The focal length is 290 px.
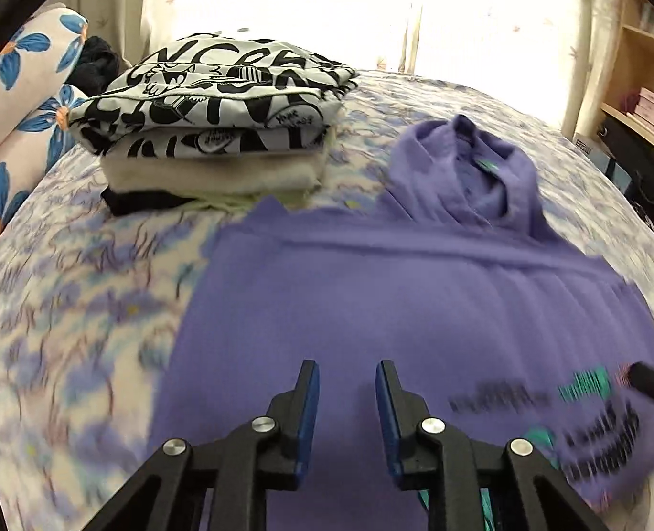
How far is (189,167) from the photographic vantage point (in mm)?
274

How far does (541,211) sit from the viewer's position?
0.276 m

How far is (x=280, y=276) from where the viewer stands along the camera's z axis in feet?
0.664

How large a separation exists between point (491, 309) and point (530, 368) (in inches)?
1.97

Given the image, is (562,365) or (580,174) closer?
(562,365)

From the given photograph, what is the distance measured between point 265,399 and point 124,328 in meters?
0.144

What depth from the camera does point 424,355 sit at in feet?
0.512

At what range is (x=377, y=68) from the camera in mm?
998

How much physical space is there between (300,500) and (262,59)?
434mm

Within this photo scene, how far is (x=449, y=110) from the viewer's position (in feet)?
2.113

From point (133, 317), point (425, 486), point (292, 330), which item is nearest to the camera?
point (425, 486)

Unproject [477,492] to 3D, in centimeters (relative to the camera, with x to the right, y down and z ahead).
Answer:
(3.3, 4.9, 4.4)

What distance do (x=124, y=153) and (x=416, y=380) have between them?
1.095 ft

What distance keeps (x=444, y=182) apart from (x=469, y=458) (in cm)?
29.1

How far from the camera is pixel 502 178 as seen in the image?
0.300m

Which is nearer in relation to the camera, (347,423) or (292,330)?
(347,423)

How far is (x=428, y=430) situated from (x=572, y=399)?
14.9 cm

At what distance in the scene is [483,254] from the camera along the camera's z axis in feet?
0.719

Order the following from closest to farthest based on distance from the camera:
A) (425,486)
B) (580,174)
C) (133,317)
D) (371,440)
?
1. (425,486)
2. (371,440)
3. (133,317)
4. (580,174)

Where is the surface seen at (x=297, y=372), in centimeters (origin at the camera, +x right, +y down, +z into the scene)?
(-1.7, 5.8, 15.2)

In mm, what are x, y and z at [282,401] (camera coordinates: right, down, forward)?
(-15, 44, 88)

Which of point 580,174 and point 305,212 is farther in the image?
point 580,174

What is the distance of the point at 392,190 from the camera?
274 mm
